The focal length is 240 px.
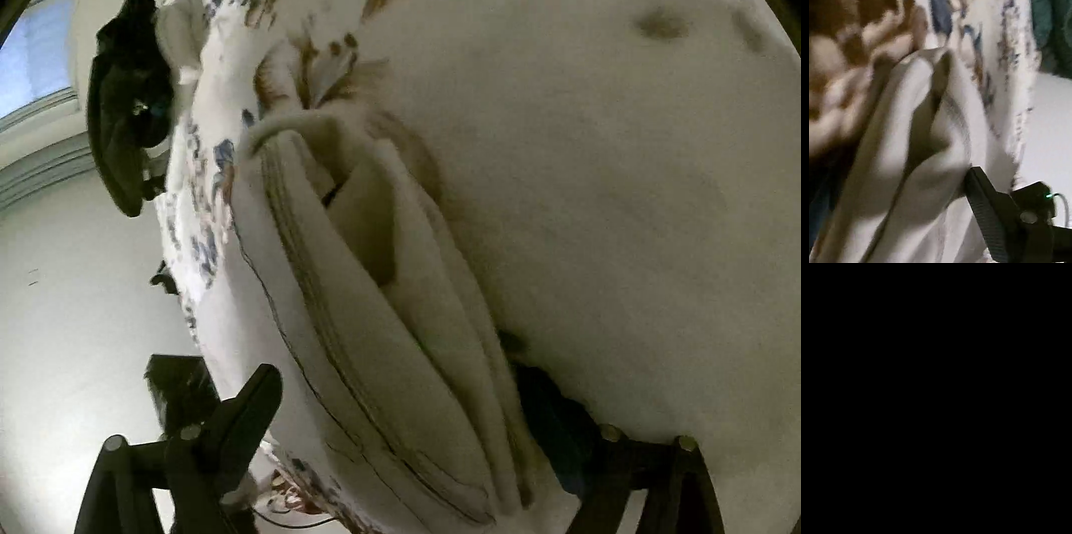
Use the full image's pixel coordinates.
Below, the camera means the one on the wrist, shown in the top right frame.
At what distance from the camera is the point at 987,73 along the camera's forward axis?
297 millimetres

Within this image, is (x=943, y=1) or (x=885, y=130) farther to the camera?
(x=943, y=1)

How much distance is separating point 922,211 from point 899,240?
1.8 centimetres

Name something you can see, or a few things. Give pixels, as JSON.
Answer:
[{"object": "white garment", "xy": [912, 165]}, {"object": "cable", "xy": [1065, 204]}]

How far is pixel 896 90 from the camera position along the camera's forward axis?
0.109 metres

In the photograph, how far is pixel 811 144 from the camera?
0.268 ft

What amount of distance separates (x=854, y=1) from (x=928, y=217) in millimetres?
104

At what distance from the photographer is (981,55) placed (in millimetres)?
264

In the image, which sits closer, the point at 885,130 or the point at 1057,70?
the point at 885,130

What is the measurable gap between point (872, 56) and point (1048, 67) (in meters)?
1.087

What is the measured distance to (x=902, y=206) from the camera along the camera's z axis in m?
0.107

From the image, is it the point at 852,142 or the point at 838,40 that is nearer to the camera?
the point at 838,40

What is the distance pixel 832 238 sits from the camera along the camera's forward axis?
0.317 ft

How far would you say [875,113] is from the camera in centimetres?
11.0

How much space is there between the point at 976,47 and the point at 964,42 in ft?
0.126

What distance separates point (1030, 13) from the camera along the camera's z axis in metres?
0.679

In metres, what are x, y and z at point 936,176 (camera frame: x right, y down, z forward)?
(-0.001, 0.022, 0.113)

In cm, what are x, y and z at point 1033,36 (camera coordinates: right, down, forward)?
(35.7, -33.6, 77.8)
